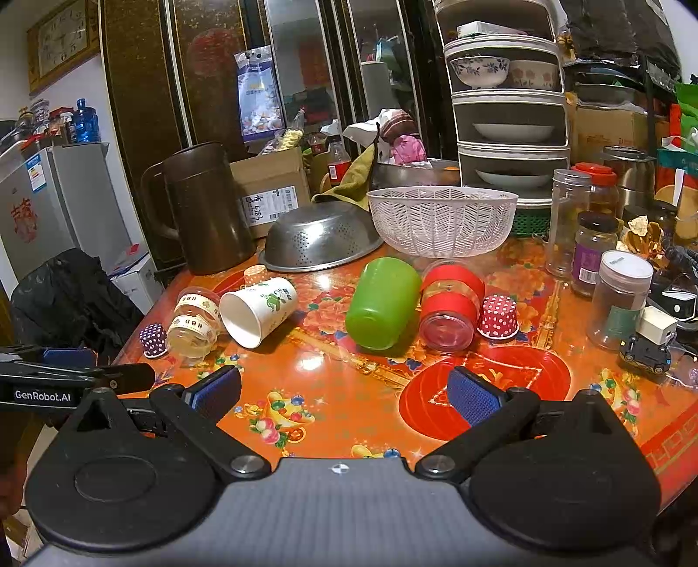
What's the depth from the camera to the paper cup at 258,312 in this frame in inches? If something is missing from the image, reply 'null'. approx. 13.4 in
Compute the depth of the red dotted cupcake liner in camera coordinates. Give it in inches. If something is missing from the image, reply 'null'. approx. 11.8 in
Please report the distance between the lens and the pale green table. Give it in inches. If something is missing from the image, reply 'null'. null
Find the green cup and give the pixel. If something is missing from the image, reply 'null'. 381,302
